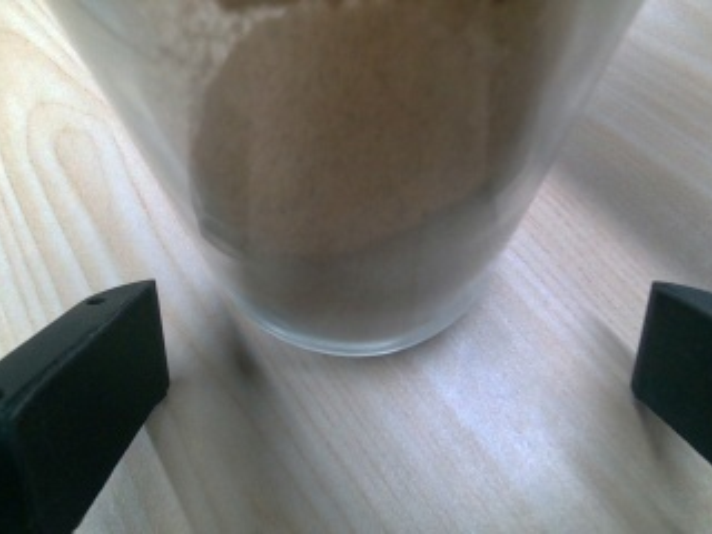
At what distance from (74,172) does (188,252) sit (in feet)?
0.175

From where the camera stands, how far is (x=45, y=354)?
0.066 meters

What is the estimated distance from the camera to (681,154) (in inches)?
6.18

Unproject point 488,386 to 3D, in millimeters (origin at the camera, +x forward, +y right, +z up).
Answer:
(123, 34, -30)

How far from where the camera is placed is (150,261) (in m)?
0.144

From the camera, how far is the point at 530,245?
14.2 centimetres

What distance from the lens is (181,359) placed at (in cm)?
13.0

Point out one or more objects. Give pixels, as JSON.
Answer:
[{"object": "tan-powder jar", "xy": [363, 188]}]

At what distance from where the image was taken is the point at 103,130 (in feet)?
0.553

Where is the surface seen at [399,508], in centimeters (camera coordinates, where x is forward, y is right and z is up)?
(11.0, 1.0, -5.5)

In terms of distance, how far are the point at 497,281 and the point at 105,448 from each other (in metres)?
0.104

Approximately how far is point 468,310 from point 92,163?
13.2 cm

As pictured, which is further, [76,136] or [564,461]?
[76,136]

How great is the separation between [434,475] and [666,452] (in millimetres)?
55

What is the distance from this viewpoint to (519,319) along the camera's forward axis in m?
0.131

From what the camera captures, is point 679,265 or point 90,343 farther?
point 679,265

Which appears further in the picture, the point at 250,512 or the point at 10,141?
the point at 10,141

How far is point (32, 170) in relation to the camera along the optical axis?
0.529 ft
